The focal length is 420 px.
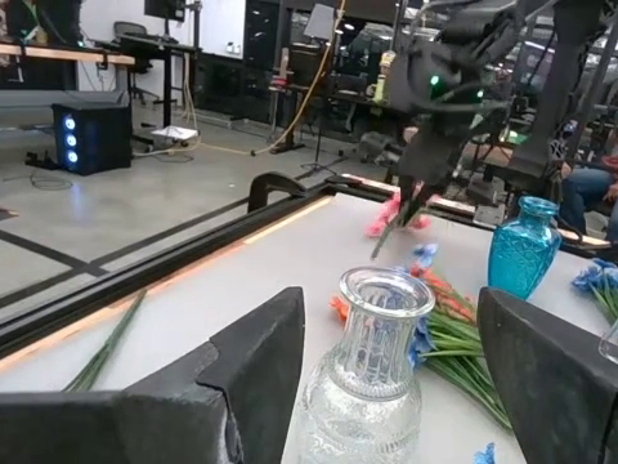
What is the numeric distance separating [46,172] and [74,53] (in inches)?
35.00

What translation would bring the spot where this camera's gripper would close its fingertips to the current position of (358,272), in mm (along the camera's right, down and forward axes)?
(6, 2, 119)

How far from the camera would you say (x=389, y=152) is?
0.532 m

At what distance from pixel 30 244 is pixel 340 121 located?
3269 millimetres

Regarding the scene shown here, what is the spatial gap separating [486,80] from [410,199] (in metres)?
0.172

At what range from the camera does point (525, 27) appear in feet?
1.545

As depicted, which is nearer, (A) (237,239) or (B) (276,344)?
(B) (276,344)

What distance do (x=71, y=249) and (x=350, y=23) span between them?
359.0cm

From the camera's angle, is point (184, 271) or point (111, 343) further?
point (184, 271)

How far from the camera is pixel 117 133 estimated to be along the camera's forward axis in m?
3.456

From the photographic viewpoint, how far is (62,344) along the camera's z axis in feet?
1.149

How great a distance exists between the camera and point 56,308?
0.373 meters

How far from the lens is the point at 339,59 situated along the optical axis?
450.2 cm

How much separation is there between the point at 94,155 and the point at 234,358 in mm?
3702

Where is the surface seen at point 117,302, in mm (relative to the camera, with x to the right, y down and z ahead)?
(-179, 67, 413)

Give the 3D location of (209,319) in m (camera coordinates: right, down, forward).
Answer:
(-0.092, 0.082, 0.405)

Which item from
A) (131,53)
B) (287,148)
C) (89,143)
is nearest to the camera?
(89,143)

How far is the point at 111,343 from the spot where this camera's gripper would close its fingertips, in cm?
31.5

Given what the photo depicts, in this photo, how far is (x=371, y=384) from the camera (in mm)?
214

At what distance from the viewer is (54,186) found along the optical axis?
10.091 feet

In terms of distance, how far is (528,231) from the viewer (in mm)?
459

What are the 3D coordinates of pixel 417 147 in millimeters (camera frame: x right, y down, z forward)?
(134, -103, 500)

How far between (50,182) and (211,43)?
2740 millimetres

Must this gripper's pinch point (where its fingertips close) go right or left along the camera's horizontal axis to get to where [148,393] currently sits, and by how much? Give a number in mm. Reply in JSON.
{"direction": "left", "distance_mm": 44}

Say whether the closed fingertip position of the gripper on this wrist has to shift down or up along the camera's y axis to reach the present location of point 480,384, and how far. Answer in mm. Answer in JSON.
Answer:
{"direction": "down", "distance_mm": 109}

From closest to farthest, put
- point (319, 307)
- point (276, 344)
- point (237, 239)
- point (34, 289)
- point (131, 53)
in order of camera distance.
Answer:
point (276, 344), point (319, 307), point (237, 239), point (34, 289), point (131, 53)

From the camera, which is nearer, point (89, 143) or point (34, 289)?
point (34, 289)
